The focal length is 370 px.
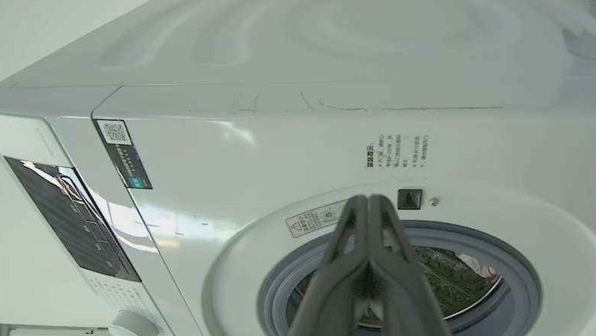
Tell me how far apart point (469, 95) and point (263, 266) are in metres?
0.270

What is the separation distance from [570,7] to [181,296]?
2.078 ft

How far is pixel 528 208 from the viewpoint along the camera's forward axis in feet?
1.029

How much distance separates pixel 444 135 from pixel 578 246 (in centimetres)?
21.4

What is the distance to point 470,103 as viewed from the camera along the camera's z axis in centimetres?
25.6

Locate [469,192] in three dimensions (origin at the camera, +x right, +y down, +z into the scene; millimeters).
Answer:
(151, 21, 312)

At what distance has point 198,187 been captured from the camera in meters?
0.328

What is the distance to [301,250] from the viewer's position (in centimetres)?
38.8

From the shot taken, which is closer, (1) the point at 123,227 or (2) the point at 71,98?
(2) the point at 71,98

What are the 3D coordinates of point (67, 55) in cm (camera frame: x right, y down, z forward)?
(-22.6, -11.1, 41.3)

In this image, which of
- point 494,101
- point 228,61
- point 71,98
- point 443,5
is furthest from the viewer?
point 443,5

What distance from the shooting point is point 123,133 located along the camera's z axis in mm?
308

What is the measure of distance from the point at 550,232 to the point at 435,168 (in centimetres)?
16.1

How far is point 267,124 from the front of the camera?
0.283 metres

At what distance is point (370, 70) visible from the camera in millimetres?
323

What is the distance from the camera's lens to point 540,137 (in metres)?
0.252

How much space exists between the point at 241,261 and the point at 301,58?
0.215m

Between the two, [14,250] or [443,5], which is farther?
[14,250]

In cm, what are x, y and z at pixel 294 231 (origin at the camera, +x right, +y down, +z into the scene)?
(-0.4, 6.2, 37.1)

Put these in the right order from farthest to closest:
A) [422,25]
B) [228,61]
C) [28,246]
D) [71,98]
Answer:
1. [28,246]
2. [422,25]
3. [228,61]
4. [71,98]

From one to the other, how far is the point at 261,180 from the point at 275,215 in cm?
5.6

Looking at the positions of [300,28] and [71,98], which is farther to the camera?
[300,28]

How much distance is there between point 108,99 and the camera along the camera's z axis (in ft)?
1.058
